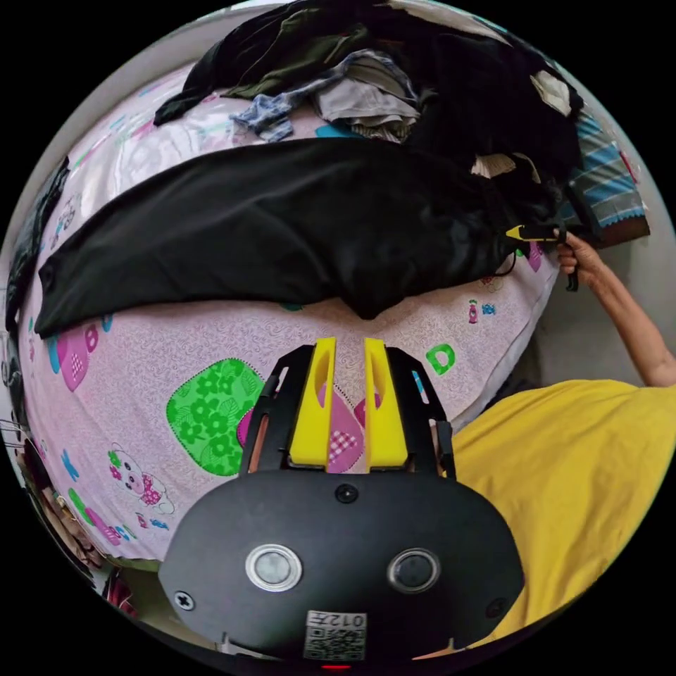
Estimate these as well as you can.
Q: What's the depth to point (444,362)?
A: 277 millimetres
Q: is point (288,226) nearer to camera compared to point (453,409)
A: yes
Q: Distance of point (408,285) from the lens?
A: 249 millimetres
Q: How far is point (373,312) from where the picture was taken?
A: 248 millimetres
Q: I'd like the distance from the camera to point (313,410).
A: 78 millimetres
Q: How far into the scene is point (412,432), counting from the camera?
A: 69 millimetres
